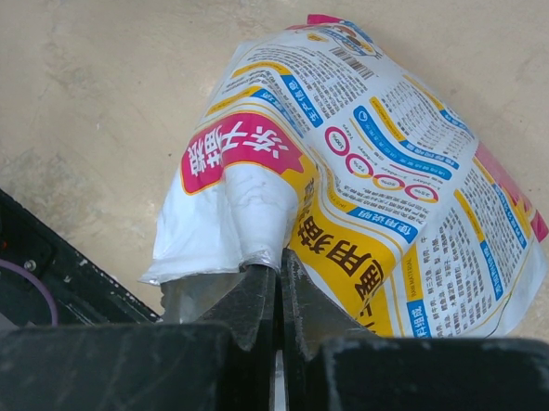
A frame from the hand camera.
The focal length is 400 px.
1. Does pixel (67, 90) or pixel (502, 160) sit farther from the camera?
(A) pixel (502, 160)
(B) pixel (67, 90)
(B) pixel (67, 90)
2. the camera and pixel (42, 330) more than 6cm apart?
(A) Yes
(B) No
(B) No
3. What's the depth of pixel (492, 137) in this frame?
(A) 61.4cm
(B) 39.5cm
(B) 39.5cm
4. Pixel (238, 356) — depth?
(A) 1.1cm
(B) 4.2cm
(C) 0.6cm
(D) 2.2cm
(B) 4.2cm
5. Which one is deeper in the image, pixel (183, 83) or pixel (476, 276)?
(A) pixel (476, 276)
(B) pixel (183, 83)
(B) pixel (183, 83)
